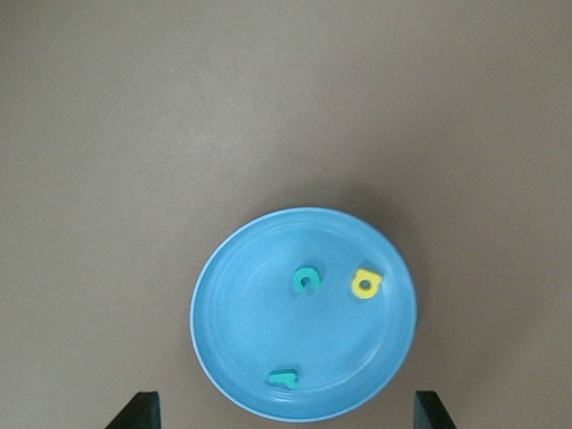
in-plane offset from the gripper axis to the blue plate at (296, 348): 8mm to the left, then 62mm down
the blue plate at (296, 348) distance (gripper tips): 239mm
